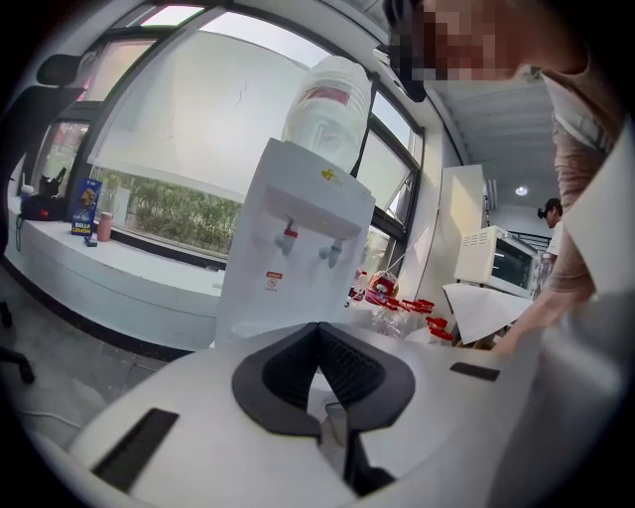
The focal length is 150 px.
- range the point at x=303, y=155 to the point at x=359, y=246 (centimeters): 25
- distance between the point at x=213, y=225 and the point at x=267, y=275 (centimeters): 68
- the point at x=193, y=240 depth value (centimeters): 71
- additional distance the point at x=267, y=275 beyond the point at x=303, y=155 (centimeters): 4
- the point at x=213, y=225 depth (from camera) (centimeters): 74
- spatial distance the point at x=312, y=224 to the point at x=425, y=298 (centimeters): 136
